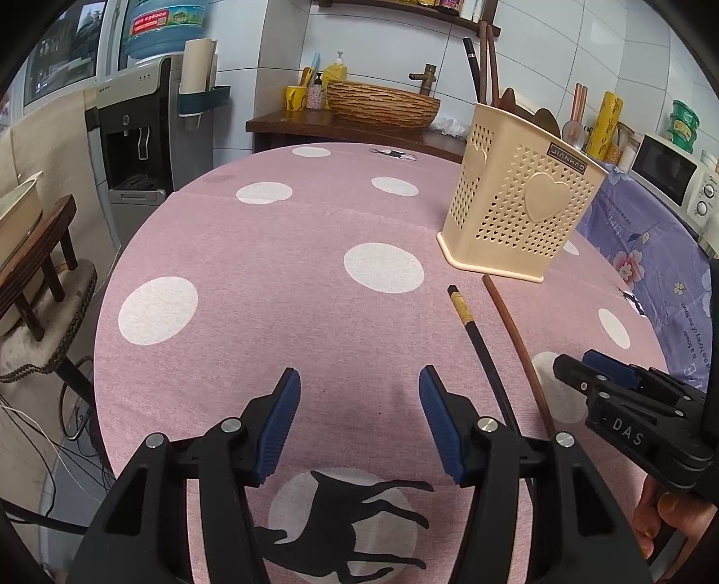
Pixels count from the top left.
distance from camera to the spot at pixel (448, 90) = 34.8 inches
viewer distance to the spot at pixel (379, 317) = 7.7 inches
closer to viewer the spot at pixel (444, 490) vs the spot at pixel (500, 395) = the spot at pixel (444, 490)
